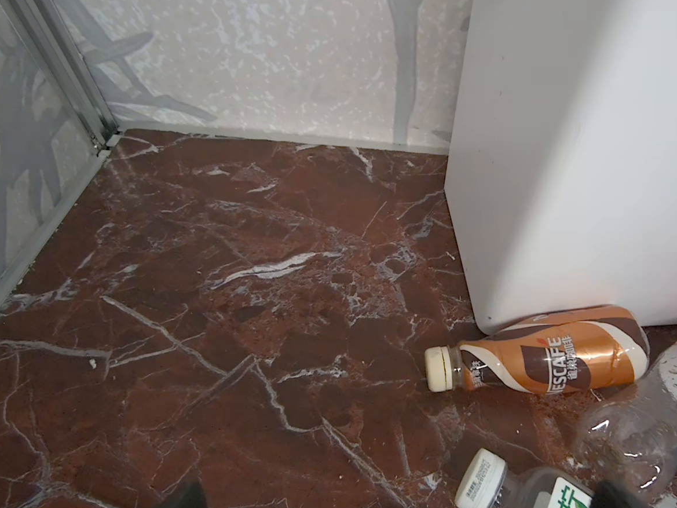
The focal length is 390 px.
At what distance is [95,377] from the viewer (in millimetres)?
336

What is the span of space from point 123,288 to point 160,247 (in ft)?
0.16

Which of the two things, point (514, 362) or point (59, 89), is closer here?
point (514, 362)

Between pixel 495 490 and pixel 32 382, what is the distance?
352 mm

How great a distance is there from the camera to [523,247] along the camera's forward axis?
23.9 centimetres

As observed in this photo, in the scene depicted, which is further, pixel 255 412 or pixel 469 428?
pixel 255 412

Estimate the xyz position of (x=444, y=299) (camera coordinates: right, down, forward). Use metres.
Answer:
(0.103, 0.041, 0.358)

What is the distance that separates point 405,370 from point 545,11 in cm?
24.7

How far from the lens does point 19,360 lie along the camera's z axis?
0.35 metres

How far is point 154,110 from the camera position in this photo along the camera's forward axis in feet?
1.84

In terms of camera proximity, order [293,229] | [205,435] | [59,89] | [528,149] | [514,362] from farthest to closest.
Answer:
[59,89], [293,229], [205,435], [514,362], [528,149]

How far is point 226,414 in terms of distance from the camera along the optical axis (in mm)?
309

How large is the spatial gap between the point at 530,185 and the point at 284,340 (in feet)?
0.75

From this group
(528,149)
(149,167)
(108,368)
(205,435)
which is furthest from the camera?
(149,167)

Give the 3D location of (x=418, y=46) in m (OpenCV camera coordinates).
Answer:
(0.095, -0.218, 0.450)

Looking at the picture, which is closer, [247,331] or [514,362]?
[514,362]

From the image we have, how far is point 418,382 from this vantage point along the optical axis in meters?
0.31

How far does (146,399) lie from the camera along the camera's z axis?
0.32 m

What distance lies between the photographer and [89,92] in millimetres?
542

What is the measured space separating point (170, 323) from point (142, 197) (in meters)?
0.16

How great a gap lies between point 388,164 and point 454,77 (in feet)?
0.41

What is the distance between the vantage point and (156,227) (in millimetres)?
434

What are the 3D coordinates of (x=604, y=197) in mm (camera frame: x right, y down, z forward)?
(150, -30, 201)
